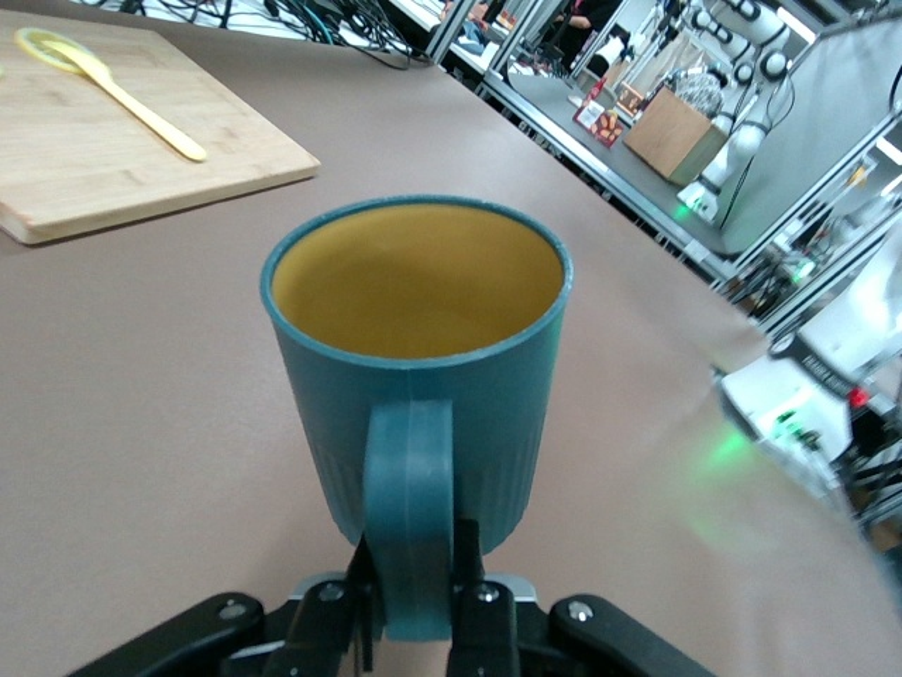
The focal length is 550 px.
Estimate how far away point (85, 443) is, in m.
0.264
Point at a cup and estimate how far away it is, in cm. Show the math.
Location: (415, 306)
Edge pixels: (390, 198), (499, 544)
Size in pixels = √((499 - 390)² + (544 - 198)²) = 363 px
True size ≈ 10.6 cm
Distance from the camera = focal length · true size / size in pixels = 550 · 10.6 / 363 = 16.1 cm
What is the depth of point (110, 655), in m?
0.096
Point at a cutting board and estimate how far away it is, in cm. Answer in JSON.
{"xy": [82, 168], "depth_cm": 38.3}
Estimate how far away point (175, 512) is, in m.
0.264
